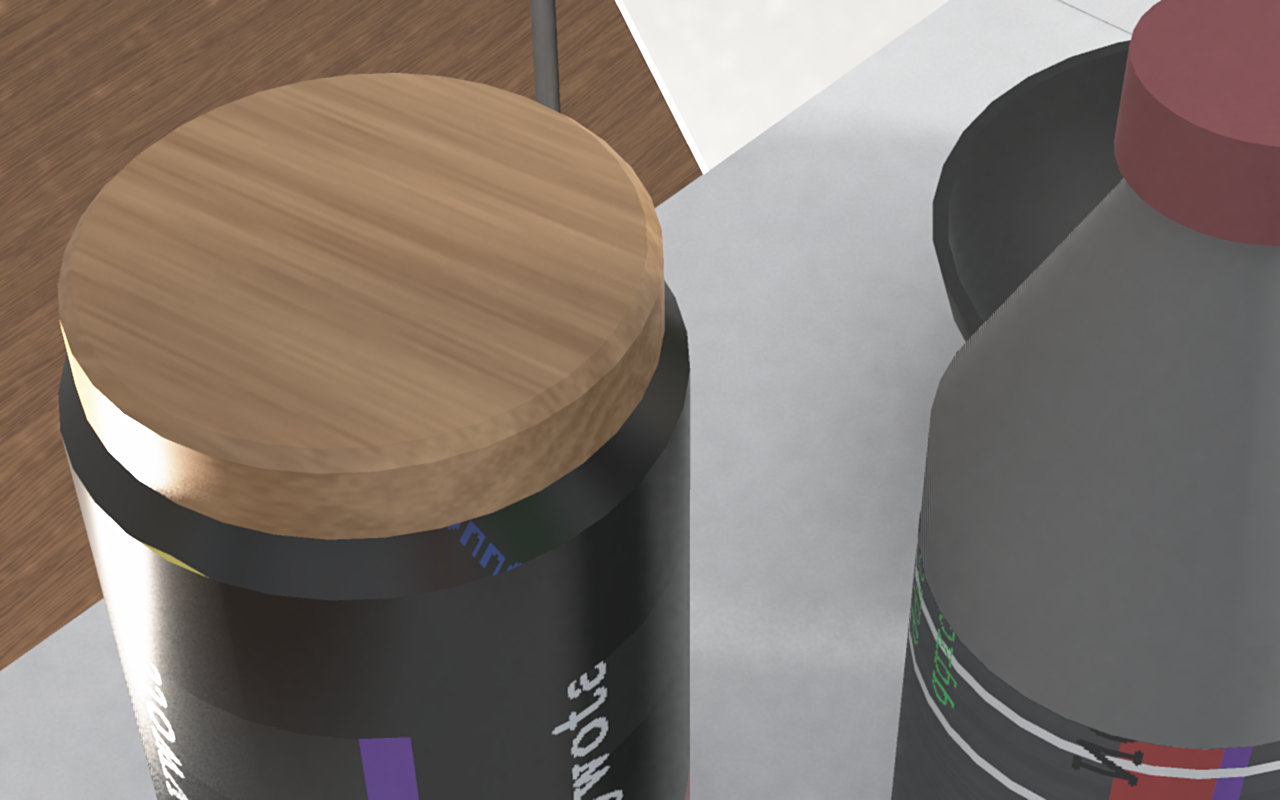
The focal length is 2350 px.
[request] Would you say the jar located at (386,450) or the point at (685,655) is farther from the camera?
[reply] point at (685,655)
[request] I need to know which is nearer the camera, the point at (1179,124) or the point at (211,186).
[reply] point at (1179,124)
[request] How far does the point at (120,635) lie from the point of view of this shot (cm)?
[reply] 31.1
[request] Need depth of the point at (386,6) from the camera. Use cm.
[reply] 293.1
